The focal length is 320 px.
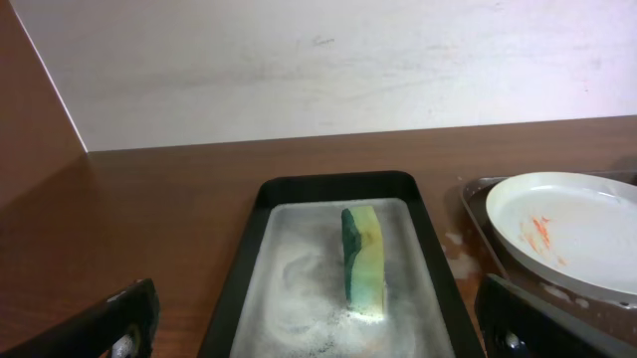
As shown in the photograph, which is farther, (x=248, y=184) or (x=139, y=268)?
(x=248, y=184)

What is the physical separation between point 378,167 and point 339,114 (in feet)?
0.500

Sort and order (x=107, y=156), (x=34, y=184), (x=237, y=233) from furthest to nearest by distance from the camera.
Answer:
(x=107, y=156)
(x=34, y=184)
(x=237, y=233)

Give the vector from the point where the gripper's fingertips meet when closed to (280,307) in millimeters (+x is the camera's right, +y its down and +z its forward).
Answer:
(-34, 80, 192)

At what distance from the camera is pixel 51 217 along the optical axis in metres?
0.464

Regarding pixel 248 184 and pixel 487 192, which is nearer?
pixel 487 192

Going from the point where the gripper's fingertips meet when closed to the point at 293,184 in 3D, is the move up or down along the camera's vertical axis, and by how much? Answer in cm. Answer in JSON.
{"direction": "up", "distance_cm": 2.8}

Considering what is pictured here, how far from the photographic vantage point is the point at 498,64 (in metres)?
0.537

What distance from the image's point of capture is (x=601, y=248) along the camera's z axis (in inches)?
12.27

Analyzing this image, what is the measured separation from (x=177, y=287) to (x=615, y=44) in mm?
725

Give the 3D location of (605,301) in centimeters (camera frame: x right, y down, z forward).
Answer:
(23.7, 10.1, 26.5)

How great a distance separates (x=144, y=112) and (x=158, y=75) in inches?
3.31

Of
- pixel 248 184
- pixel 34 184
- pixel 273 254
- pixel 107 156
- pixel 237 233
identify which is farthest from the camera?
pixel 107 156

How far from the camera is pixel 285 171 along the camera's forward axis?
514mm

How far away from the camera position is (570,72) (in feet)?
1.767

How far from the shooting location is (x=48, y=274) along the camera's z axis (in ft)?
1.177

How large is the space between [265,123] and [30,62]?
42.2 centimetres

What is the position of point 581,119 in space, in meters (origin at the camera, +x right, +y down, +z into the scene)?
(0.472, -0.108, 0.574)

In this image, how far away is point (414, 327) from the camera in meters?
0.259

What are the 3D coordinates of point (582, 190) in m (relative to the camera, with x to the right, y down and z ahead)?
(0.313, 0.012, 0.380)

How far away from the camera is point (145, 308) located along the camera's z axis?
0.089m

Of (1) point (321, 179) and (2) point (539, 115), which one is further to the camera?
(2) point (539, 115)

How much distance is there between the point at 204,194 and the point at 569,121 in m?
0.640

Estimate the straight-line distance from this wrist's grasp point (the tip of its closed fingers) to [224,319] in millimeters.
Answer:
195

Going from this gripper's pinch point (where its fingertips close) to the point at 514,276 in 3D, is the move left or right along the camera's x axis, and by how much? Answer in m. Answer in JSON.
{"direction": "right", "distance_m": 0.180}

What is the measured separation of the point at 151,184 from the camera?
20.49 inches

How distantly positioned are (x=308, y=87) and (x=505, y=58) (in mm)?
333
